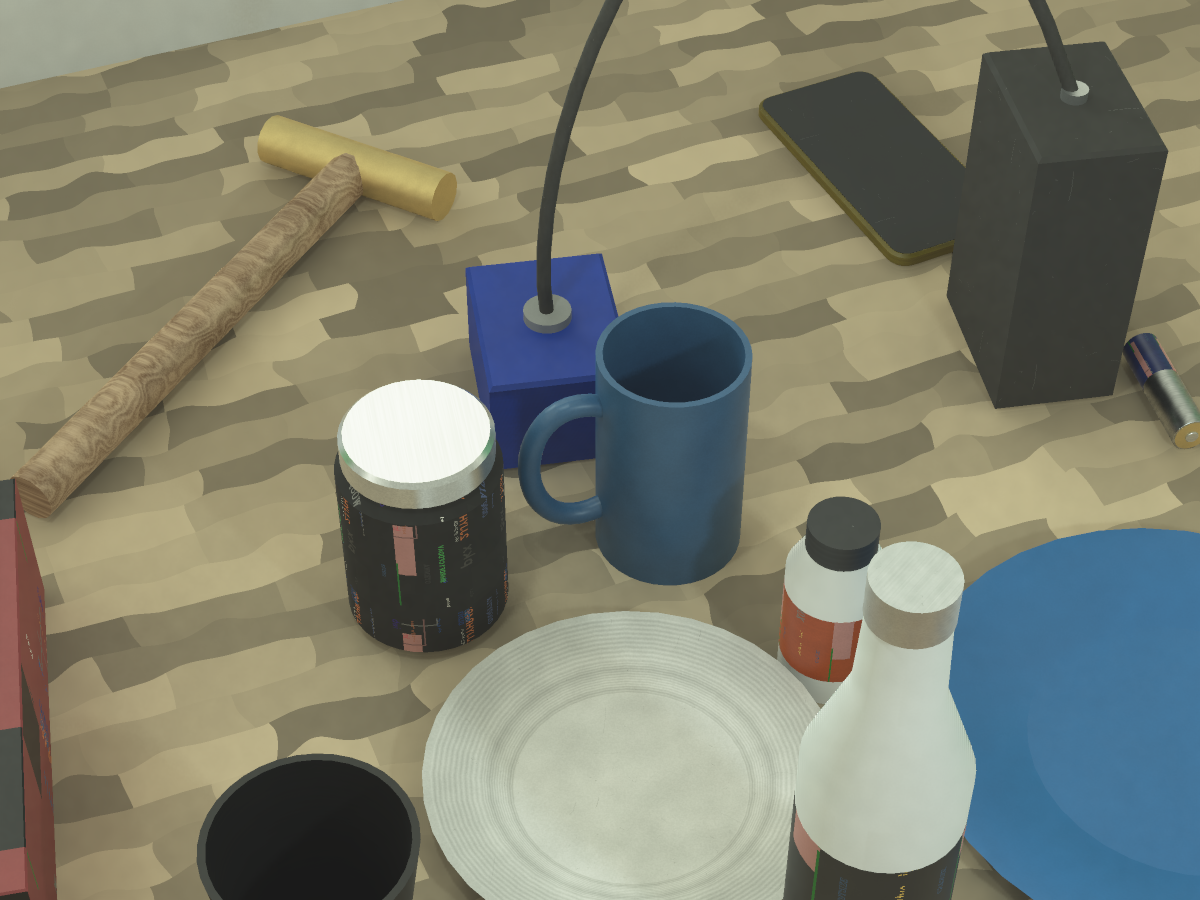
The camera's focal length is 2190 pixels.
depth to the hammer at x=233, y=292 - 1095mm
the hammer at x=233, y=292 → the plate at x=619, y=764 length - 338mm
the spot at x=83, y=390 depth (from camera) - 1078mm
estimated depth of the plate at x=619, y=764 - 911mm
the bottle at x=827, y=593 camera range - 894mm
